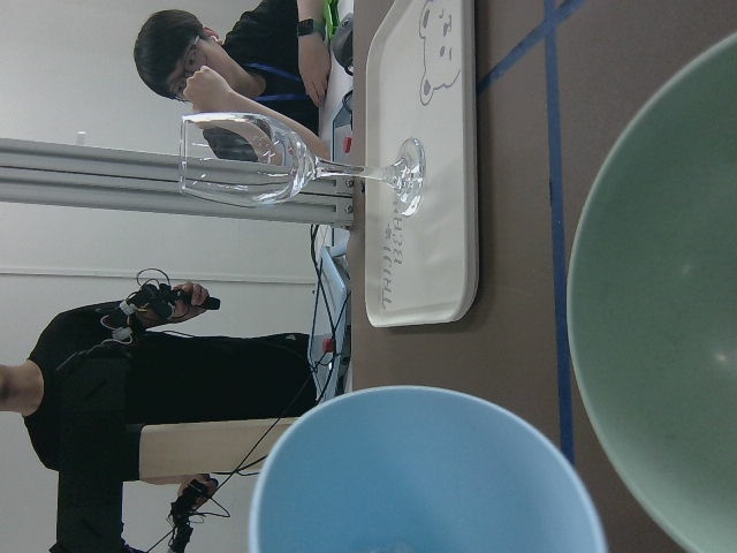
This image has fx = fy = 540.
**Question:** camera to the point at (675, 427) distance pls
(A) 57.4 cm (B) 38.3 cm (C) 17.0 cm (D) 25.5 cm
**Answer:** C

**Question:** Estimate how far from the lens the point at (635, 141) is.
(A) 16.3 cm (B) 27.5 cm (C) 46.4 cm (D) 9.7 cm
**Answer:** A

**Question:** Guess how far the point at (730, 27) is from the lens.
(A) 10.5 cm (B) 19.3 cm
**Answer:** B

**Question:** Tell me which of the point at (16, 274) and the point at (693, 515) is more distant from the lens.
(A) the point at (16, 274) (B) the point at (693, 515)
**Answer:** A

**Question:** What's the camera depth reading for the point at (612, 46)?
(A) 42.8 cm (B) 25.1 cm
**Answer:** B

